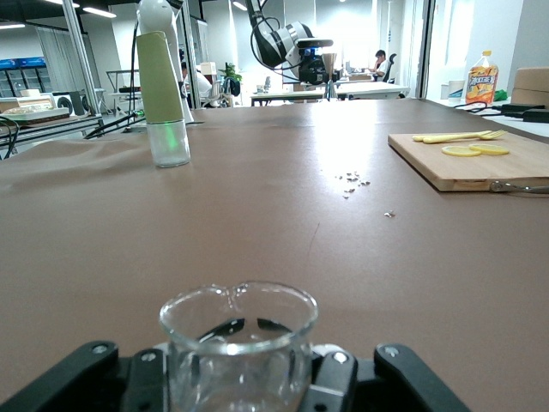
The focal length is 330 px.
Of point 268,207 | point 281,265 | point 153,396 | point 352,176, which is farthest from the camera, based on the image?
point 352,176

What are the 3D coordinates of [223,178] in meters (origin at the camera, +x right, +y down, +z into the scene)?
(-0.086, -0.046, 0.538)

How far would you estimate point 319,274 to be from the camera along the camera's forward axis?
26.9 cm

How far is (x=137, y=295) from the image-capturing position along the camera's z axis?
0.834 feet

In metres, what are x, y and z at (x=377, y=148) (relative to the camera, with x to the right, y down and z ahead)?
(0.205, -0.119, 0.673)

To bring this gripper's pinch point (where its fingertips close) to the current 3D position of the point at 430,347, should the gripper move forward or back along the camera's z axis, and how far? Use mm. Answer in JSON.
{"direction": "forward", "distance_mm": 28}

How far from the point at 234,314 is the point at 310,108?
1.44m

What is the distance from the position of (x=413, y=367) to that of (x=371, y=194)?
35.3 cm

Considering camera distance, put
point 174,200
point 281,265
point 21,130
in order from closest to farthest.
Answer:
point 281,265
point 174,200
point 21,130

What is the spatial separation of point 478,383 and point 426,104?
4.764 ft

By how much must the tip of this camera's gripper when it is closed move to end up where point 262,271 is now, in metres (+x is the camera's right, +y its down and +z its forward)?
(-0.001, -0.006, 0.113)

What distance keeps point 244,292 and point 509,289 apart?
19.5cm

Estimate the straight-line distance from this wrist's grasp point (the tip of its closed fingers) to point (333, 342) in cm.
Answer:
6.1

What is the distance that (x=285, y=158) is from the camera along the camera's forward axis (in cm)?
64.7

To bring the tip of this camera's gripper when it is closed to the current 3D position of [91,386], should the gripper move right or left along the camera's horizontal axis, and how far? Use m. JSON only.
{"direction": "left", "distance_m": 0.044}

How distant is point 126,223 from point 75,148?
0.59 meters

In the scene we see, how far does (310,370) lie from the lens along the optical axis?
0.12 metres

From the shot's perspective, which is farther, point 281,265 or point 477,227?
point 477,227

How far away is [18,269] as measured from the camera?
0.994 ft

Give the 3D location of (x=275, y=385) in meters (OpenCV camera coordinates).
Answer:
(0.000, 0.050, 0.093)

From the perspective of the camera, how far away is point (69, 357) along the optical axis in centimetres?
10.0

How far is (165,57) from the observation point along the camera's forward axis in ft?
1.92

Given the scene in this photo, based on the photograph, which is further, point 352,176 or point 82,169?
point 82,169

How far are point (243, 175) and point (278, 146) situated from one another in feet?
0.77

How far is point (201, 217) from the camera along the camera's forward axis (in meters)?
0.39

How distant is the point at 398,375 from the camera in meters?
0.10
